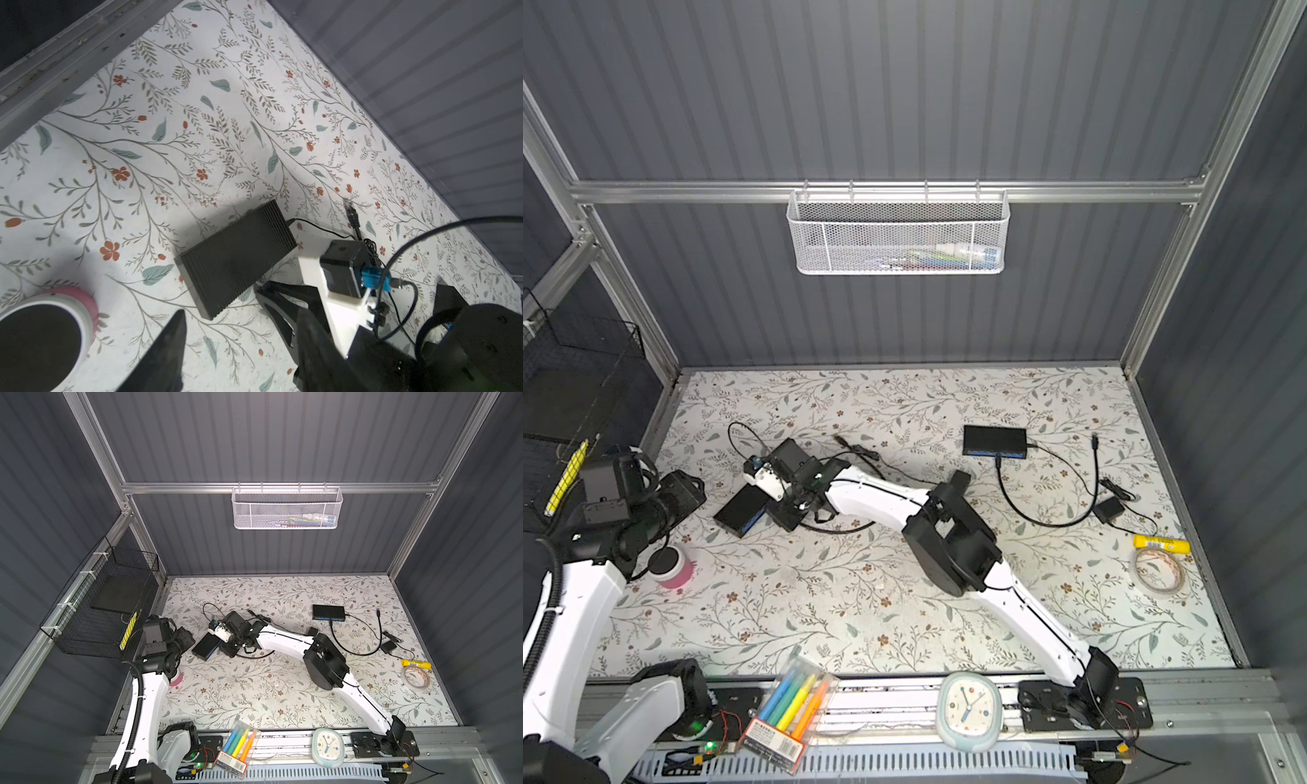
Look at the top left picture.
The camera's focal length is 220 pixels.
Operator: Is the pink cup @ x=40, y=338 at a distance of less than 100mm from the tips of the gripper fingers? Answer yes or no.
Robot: no
